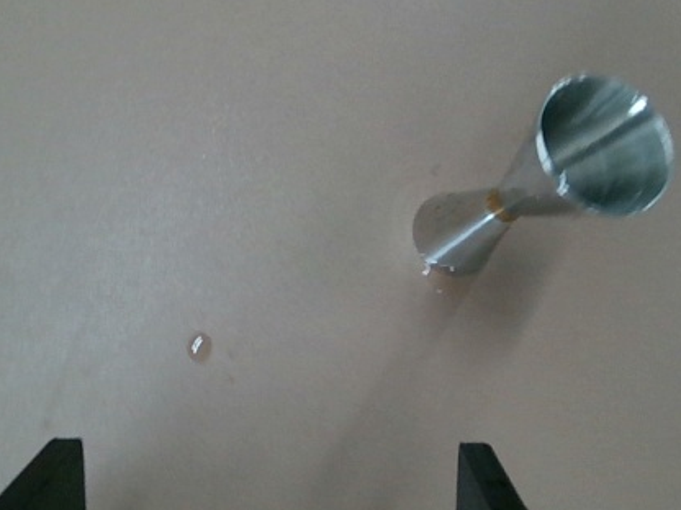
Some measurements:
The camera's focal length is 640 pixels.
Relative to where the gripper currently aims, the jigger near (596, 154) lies 0.109 meters right and 0.078 meters up.
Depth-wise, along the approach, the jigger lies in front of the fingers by 0.064 meters.
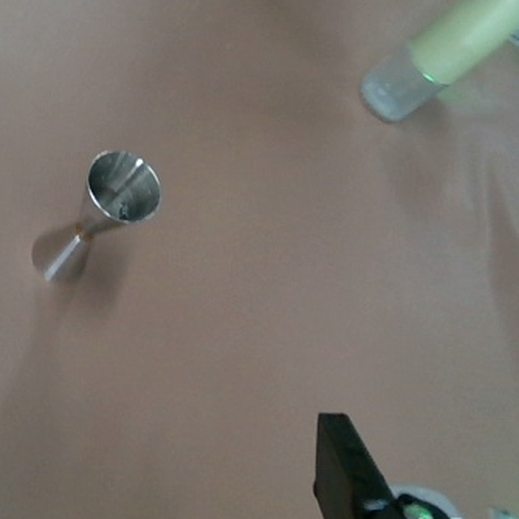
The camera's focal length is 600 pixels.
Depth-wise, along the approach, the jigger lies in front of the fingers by 0.283 meters.
